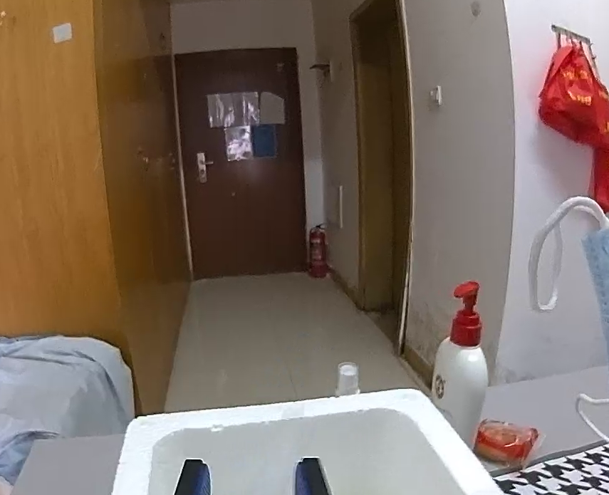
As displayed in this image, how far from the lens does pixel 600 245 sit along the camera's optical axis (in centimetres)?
11.6

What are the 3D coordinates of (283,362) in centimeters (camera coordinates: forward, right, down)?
(228.5, -10.8, 61.5)

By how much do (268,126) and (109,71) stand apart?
8.234ft

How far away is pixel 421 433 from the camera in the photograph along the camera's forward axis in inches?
8.51

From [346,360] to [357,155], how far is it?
1.373 metres

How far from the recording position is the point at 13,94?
1091mm

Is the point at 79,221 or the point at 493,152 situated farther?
the point at 493,152

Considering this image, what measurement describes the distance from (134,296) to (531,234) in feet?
4.664

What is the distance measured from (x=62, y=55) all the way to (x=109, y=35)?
9.74 inches

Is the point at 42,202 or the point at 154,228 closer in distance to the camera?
the point at 42,202

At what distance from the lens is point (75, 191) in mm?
1195

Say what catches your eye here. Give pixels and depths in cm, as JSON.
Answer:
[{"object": "foam box", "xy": [461, 454], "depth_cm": 19.4}]

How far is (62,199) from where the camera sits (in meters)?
1.189

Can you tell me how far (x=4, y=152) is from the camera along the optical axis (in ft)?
3.672

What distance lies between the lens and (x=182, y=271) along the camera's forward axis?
3.158 metres

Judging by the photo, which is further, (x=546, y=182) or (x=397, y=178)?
(x=397, y=178)

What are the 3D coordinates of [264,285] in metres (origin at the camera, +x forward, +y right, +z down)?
(3.636, -0.331, 0.320)

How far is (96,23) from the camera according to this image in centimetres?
114.0
